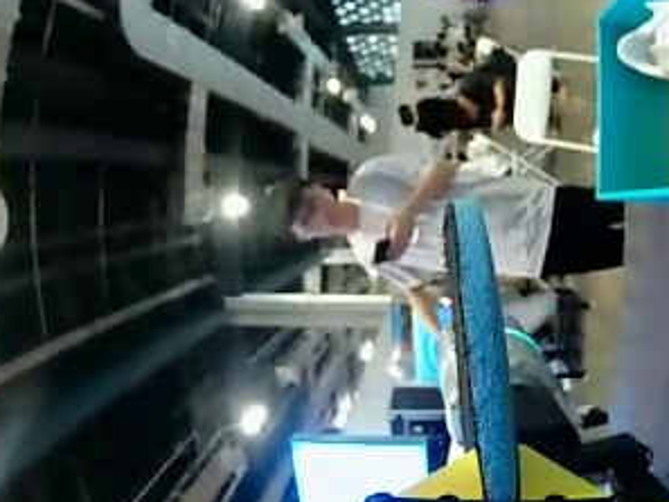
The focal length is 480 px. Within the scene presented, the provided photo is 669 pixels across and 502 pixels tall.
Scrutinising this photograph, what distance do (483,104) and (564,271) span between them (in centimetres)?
279.8

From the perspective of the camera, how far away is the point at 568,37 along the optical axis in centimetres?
328.4

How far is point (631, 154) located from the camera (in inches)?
23.34

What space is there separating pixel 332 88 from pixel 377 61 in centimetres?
86.0

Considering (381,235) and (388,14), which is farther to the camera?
(388,14)

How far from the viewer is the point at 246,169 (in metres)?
6.977

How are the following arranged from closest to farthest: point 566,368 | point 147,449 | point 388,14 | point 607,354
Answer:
point 607,354 → point 566,368 → point 147,449 → point 388,14

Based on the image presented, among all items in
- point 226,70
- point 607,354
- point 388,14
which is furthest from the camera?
point 388,14

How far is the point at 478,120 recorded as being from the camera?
3.958m

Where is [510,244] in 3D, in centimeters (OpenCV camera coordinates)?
(59.2, -2.5, 152.8)

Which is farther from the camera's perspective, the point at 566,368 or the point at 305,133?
the point at 305,133

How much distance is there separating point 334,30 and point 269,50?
4.000 feet

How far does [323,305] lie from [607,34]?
5623 mm

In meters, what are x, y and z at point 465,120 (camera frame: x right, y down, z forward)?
(1.112, -1.176, 4.005)

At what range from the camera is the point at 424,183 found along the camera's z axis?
1569 millimetres

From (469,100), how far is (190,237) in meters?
3.820

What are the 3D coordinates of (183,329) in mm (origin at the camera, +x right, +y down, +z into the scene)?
(-1914, 907, 5620)

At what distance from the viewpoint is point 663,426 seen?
60.8cm

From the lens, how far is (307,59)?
7.496m

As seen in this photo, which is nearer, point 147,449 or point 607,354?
point 607,354

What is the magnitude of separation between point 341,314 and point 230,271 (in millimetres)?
1785

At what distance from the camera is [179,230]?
5771mm

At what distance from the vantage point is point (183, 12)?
5.320m
